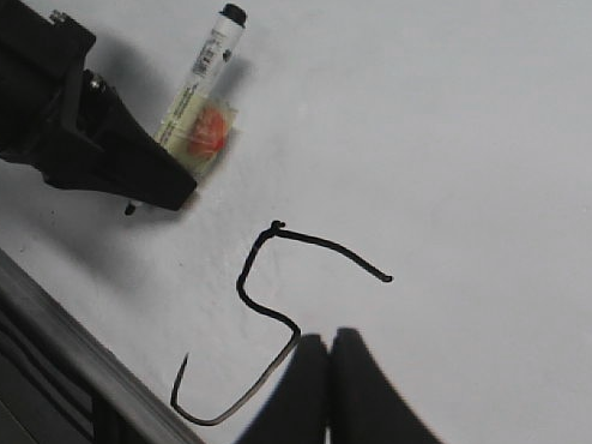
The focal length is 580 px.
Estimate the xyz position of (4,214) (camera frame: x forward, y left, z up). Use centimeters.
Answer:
(40.5, 19.3, 0.5)

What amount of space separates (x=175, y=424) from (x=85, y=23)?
0.885 ft

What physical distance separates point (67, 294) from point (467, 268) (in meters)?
0.24

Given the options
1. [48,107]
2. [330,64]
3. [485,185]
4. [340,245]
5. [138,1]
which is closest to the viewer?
[48,107]

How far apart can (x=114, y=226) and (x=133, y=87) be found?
0.296 ft

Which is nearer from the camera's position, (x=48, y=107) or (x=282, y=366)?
(x=48, y=107)

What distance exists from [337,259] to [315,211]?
0.03 metres

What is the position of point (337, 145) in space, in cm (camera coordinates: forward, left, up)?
(32.1, -2.3, 4.2)

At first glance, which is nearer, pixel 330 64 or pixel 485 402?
pixel 485 402

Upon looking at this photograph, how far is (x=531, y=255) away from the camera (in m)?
0.27

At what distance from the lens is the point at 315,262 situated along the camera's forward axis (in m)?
0.31

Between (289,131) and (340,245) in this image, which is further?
(289,131)

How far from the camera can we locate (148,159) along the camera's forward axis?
30.8 centimetres

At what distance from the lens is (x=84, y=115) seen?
290mm

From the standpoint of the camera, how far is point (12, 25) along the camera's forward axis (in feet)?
0.85

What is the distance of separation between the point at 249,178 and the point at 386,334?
11.8cm

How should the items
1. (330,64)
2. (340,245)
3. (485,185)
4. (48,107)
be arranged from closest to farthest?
(48,107)
(485,185)
(340,245)
(330,64)

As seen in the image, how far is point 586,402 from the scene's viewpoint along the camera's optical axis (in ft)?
0.82

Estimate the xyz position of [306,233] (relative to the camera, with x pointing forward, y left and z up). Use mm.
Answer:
(318, -6, -6)

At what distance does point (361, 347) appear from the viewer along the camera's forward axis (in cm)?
10.4

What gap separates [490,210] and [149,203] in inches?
7.14

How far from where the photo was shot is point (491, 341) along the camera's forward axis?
0.27m

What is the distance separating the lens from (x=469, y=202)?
28.7 centimetres
